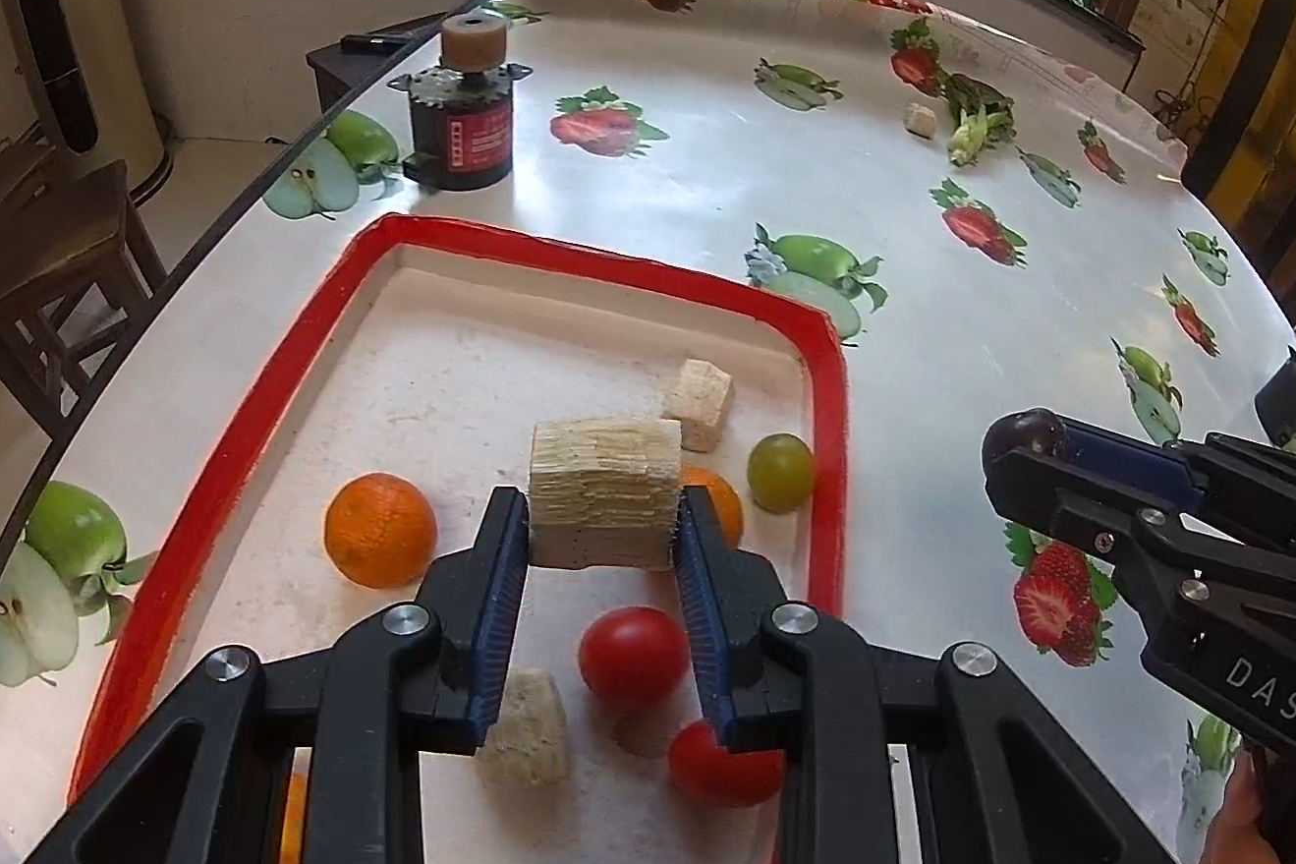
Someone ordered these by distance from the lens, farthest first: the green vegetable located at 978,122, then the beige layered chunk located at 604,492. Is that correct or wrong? correct
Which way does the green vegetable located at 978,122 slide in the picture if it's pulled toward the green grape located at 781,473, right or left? left
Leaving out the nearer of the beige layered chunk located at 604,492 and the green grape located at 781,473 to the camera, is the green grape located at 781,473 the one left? yes
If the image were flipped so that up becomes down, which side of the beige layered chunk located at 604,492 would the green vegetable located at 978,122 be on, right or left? right
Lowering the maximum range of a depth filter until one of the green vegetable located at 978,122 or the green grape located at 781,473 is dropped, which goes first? the green vegetable
